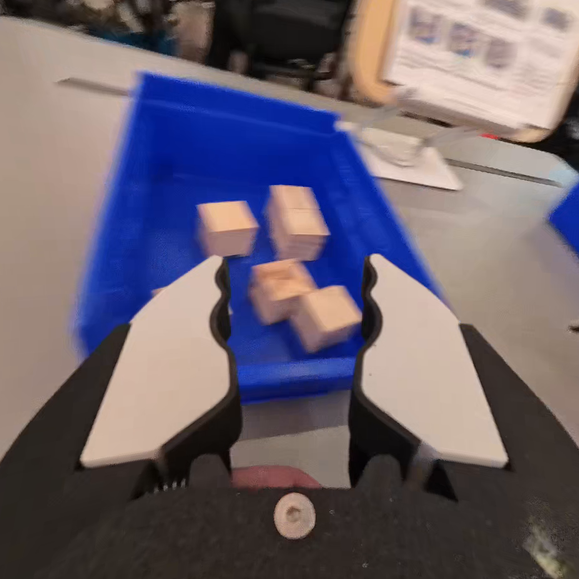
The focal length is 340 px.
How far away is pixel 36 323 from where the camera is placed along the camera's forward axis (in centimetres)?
24.9

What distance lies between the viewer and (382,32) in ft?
1.255

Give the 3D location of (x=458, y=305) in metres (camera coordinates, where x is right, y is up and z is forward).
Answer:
(0.198, -0.018, 0.384)

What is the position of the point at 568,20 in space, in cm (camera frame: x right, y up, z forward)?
(37.6, 36.2, 43.0)

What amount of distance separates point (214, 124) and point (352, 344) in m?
0.270

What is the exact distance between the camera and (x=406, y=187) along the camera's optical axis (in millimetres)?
531

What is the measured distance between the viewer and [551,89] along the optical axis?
1.515ft

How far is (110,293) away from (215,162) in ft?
0.831

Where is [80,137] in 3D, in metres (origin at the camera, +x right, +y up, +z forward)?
(-0.239, 0.176, 0.390)

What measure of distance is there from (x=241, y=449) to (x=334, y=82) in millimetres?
3142

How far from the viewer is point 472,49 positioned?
41.1 centimetres

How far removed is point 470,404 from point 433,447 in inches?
0.56

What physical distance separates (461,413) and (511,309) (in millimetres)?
417

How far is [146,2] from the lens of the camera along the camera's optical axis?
174.5cm

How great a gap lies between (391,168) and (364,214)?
289mm

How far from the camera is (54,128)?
0.388m

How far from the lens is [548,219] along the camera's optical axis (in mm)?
593

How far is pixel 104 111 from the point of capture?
437 millimetres
